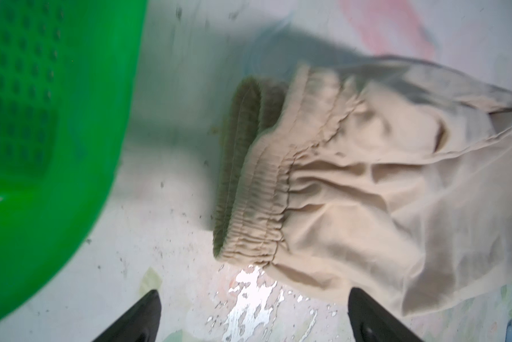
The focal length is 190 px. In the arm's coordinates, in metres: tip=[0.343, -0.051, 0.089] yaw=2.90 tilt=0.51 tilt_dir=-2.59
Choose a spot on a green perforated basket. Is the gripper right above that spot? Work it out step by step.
Green perforated basket: pixel (64, 46)
Where the gripper would land: (227, 252)
Error right in the image ≈ -0.094 m
Error up in the image ≈ 0.129 m
Image right, in the arm's axes = (cos(yaw), sin(yaw)) = (cos(2.90), sin(2.90)) = (-0.971, 0.239)
Image up, in the arm's axes = (-sin(yaw), cos(yaw)) = (-0.239, -0.971)
Move = error right * image right + error up * image up = -0.094 * (-0.971, 0.239) + 0.129 * (-0.239, -0.971) = (0.060, -0.148) m
Target = tip + move = (0.343, -0.051) + (0.060, -0.148) = (0.403, -0.199) m
Length of the move = sqrt(0.060^2 + (-0.148)^2) = 0.160 m
Lined up (within 0.02 m)? 0.160 >= 0.02, so no
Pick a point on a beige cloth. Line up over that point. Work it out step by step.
Beige cloth: pixel (375, 193)
Where the gripper would land: (227, 252)
Error right in the image ≈ 0.134 m
Error up in the image ≈ 0.035 m
Image right, in the arm's axes = (cos(yaw), sin(yaw)) = (cos(2.90), sin(2.90)) = (-0.971, 0.239)
Image up, in the arm's axes = (-sin(yaw), cos(yaw)) = (-0.239, -0.971)
Move = error right * image right + error up * image up = 0.134 * (-0.971, 0.239) + 0.035 * (-0.239, -0.971) = (-0.138, -0.002) m
Target = tip + move = (0.343, -0.051) + (-0.138, -0.002) = (0.205, -0.053) m
Length of the move = sqrt((-0.138)^2 + (-0.002)^2) = 0.138 m
Lined up already (within 0.02 m)? 0.138 >= 0.02, so no
